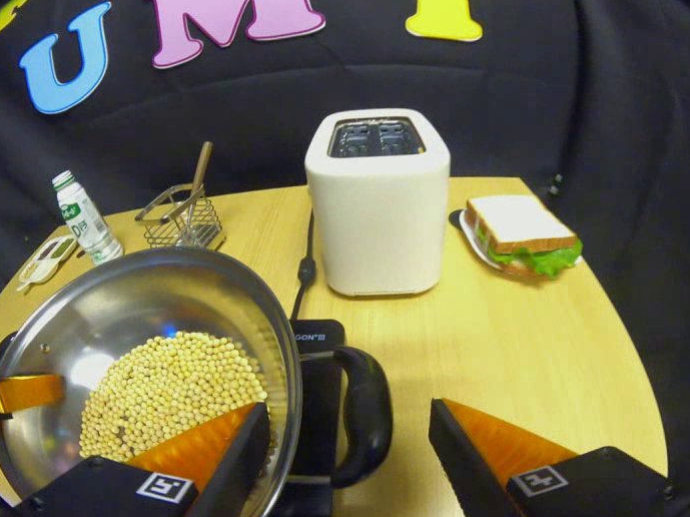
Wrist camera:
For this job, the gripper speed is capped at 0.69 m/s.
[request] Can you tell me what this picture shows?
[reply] A gripper's view of a wooden table holding a metal pot of yellowish beans, a white toaster, a sandwich, a small wire basket and a white bottle, with a black cloth behind.
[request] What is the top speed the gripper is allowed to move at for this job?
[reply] 0.69 m/s
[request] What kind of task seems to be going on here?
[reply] Handling a pot in a kitchen setup
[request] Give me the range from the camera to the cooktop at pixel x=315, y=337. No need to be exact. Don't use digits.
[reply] twenty-six centimetres
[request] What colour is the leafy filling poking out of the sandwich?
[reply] The leafy filling is green.
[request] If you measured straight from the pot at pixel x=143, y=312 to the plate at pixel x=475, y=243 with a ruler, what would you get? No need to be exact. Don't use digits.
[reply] thirty-eight centimetres
